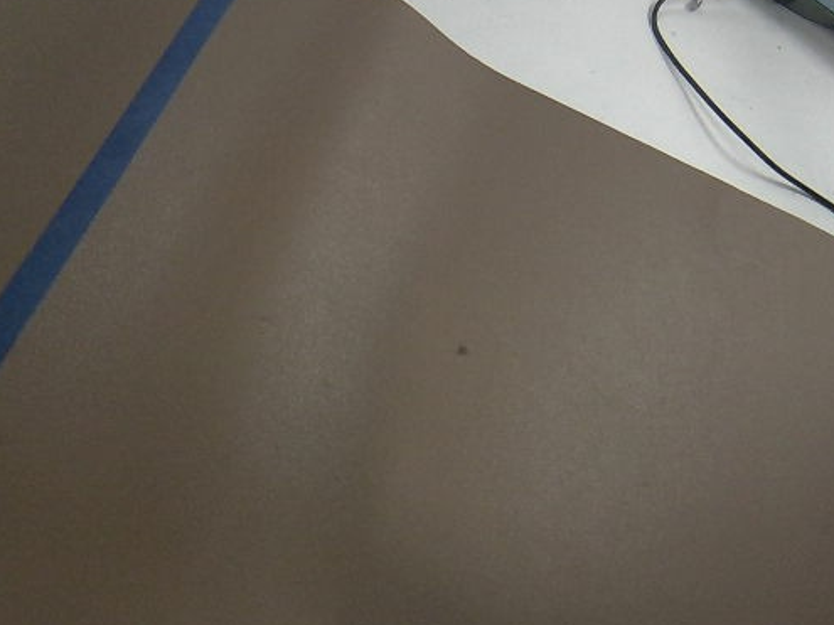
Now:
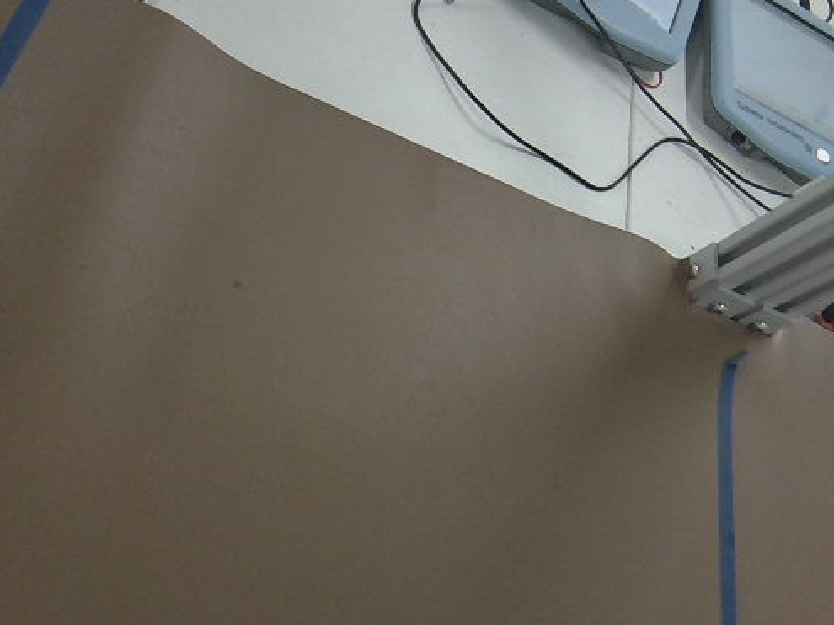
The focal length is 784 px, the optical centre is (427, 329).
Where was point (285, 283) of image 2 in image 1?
[528, 351]
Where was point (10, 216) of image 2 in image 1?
[181, 245]
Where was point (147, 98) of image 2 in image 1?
[359, 98]
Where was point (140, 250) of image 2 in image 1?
[342, 297]
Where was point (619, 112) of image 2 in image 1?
out of view
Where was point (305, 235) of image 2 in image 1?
[554, 284]
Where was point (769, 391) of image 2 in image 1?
out of view
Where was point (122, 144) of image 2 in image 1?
[325, 155]
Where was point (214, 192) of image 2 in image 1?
[439, 223]
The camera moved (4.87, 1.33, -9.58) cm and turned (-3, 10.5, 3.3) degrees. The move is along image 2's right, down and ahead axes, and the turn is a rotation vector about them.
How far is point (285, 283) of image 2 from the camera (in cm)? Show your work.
Same point in image 1: (528, 351)
Lens distortion: small
Corrected for the turn = (528, 351) rotated by (3, -10.5, -3.3) degrees = (384, 308)
Shift in x = 384 − 285 = 99 px
Pixels from centre = 384 − 427 = -43 px
Depth = (focal length × move right − pixels from centre × move ahead) ÷ shift = (784 × 4.87 − (-43) × (-9.58)) ÷ 99 = (3818.08 − 411.94) ÷ 99 = 3406.14 ÷ 99 = 34.4 cm
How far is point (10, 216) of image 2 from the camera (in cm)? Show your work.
Same point in image 1: (181, 245)
Lens distortion: small
Corrected for the turn = (181, 245) rotated by (3, -10.5, -3.3) degrees = (3, 215)
Shift in x = 3 − 10 = -7 px, too small to triangulate
Estimated depth ≈ 30.4 cm
